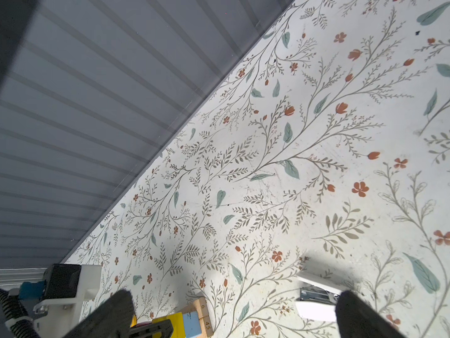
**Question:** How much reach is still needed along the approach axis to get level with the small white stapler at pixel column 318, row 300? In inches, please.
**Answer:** 3.2

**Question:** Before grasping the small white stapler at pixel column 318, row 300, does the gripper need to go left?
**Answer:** No.

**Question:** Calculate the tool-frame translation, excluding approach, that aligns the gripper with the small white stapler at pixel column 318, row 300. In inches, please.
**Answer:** 3.5 right / 4.5 down

